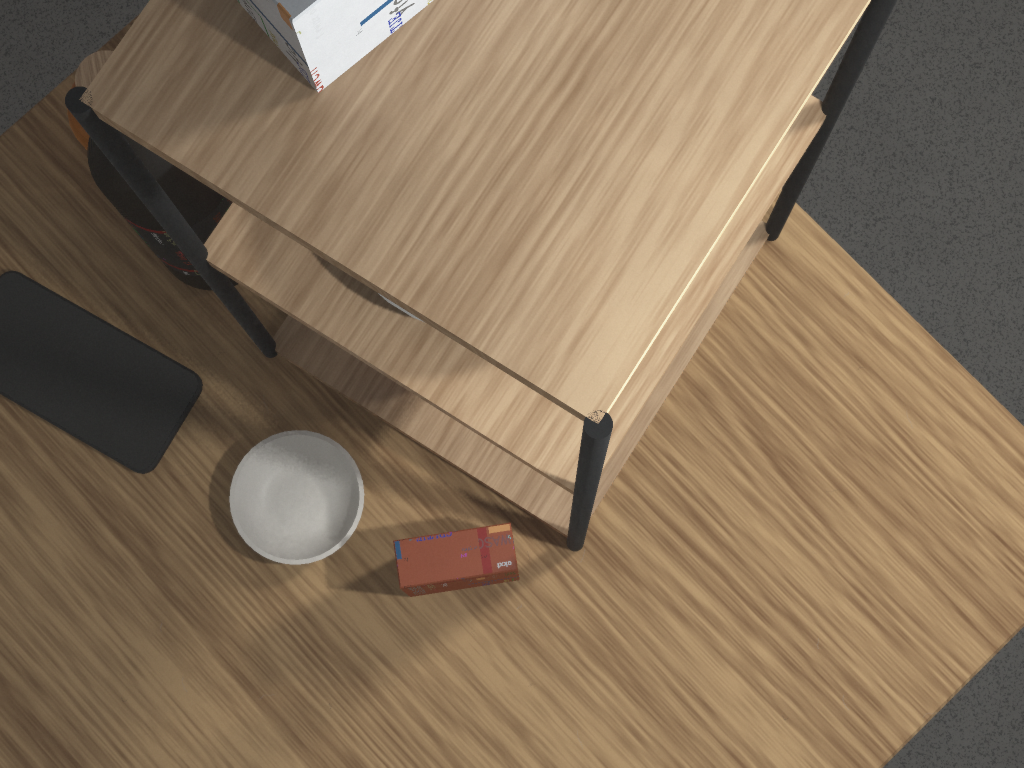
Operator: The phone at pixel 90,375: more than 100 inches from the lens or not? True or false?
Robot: false
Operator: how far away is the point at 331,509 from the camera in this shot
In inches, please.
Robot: about 45.1 inches
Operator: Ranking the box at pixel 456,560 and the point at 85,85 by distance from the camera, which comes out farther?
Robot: the box at pixel 456,560
